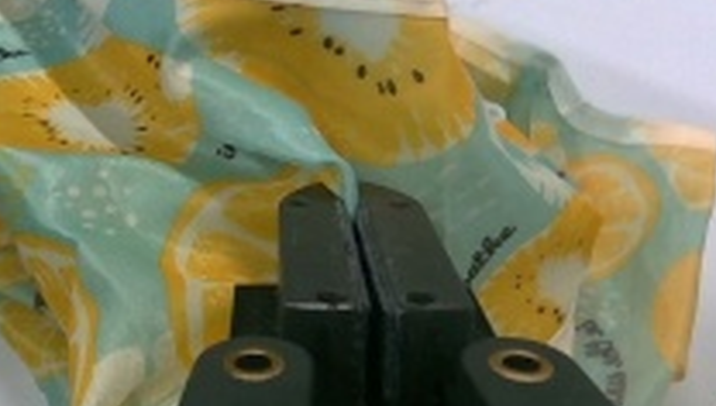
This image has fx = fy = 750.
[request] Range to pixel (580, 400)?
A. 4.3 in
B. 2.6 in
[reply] B
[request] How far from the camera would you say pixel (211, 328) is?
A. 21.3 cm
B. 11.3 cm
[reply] B
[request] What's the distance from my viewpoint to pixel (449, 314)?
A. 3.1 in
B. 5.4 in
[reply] A
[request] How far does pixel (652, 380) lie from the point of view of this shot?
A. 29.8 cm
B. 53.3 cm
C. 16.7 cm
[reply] C
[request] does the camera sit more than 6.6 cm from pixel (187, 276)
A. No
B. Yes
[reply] B
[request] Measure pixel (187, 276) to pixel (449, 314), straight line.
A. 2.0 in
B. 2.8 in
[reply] A
